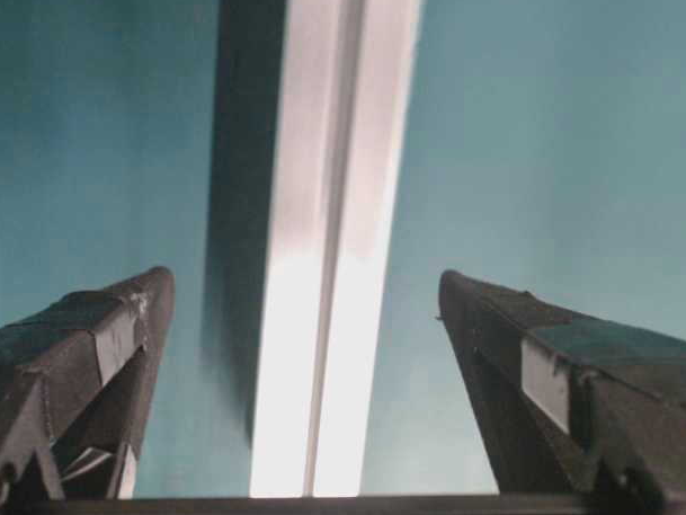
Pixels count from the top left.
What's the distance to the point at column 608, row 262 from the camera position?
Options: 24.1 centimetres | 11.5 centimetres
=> 24.1 centimetres
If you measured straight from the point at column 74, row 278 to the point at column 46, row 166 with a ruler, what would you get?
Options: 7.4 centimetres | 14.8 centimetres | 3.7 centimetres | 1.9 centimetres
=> 3.7 centimetres
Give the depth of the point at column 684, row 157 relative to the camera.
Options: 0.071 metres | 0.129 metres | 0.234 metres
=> 0.234 metres
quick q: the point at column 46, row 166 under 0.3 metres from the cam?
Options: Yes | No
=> Yes
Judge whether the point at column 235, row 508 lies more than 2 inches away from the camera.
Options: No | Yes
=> Yes
